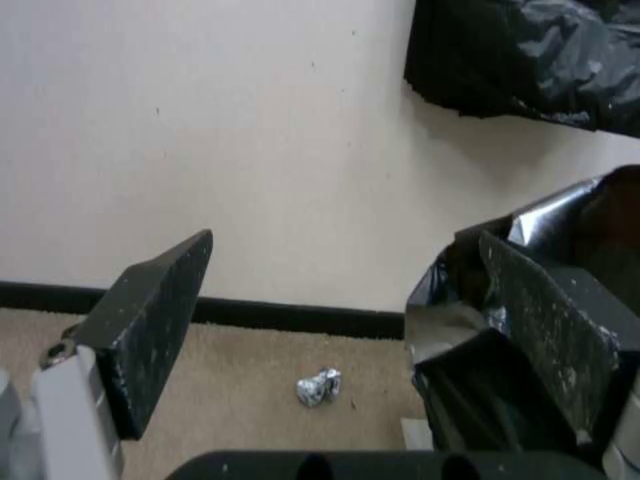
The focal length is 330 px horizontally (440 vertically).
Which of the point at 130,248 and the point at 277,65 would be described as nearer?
the point at 277,65

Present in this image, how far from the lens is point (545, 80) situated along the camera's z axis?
1.449 ft

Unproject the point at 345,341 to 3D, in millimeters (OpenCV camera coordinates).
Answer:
(57, 164, 728)

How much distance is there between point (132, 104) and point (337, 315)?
0.51 meters

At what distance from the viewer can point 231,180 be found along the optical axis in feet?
2.05

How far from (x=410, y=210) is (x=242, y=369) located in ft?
1.35

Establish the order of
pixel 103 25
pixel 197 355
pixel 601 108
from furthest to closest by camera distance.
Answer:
pixel 197 355 → pixel 103 25 → pixel 601 108

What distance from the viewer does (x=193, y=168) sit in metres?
0.62

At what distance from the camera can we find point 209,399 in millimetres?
606

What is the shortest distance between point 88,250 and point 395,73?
67.7 centimetres

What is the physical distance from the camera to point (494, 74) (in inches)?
18.51

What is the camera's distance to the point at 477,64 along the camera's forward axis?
47.7 centimetres

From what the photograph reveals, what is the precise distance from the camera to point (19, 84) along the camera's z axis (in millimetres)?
568

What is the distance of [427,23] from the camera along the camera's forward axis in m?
0.49

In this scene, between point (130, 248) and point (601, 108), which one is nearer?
point (601, 108)

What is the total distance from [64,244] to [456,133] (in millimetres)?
811

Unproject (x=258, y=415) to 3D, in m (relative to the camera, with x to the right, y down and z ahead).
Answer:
(-0.112, 0.235, 0.590)

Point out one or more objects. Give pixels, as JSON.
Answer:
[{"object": "bag", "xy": [454, 381]}]
